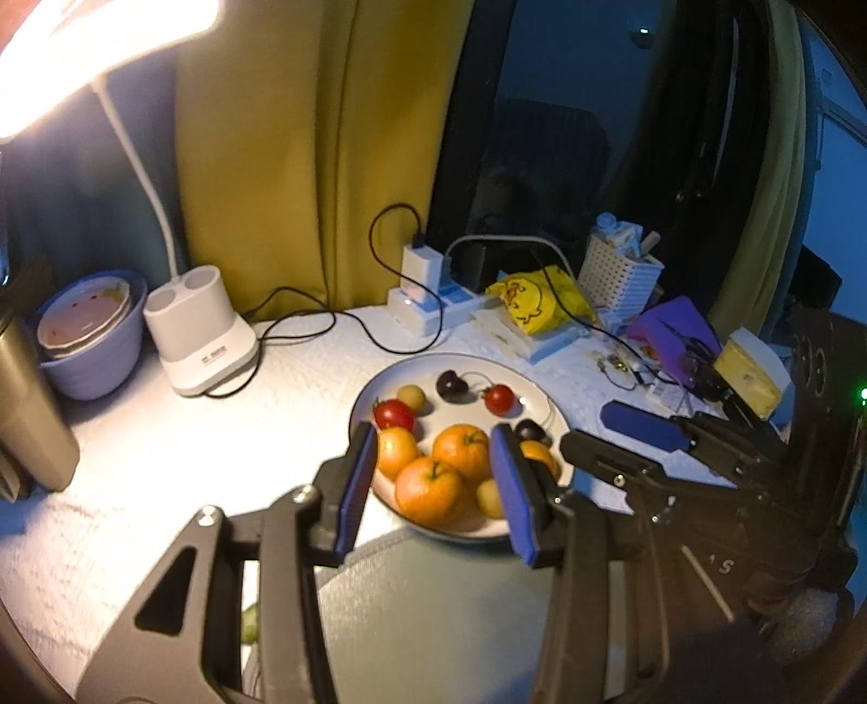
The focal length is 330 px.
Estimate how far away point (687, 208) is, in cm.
69.1
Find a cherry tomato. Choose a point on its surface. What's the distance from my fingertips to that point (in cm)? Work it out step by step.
Where the fingertips would meet: at (430, 436), depth ≈ 13.1 cm
Cherry tomato: at (389, 414), depth ≈ 24.2 cm
Ahead = object depth − fingertip depth = 24.2 − 13.1 = 11.1 cm
Right of the fingertips ≈ -3.0 cm
Down from the fingertips ≈ 1.3 cm
Straight-line distance = √(ahead² + right² + down²) = √(11.1² + (-3.0)² + 1.3²) = 11.6 cm
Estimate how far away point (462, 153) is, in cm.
37.3
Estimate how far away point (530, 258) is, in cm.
41.9
